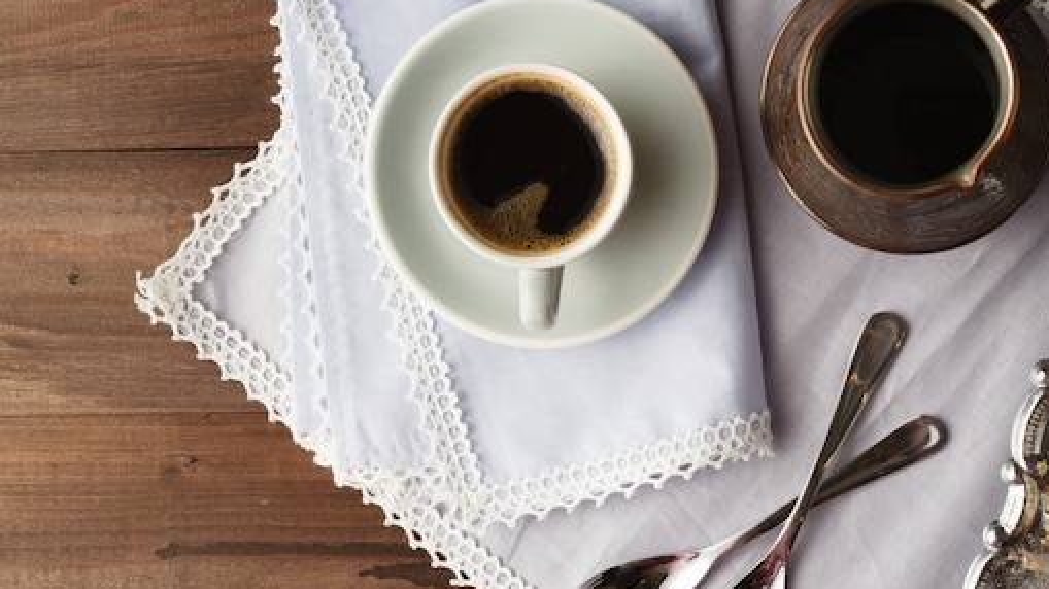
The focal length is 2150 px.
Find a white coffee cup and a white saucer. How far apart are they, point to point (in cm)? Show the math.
White coffee cup: at (530, 176), depth ~ 68.0 cm
White saucer: at (654, 184), depth ~ 68.4 cm
Offset across the image ~ 3.9 cm
Depth offset = 68.4 - 68.0 = 0.4 cm
Total distance = sqrt(offset across the image**2 + depth offset**2) = sqrt(3.9**2 + 0.4**2) = 3.9 cm
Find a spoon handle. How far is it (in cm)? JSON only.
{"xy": [850, 406], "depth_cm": 70.5}
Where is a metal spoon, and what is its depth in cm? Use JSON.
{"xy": [765, 585], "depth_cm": 71.0}
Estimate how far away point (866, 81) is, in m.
0.644
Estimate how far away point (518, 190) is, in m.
0.680
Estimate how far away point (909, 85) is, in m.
0.645
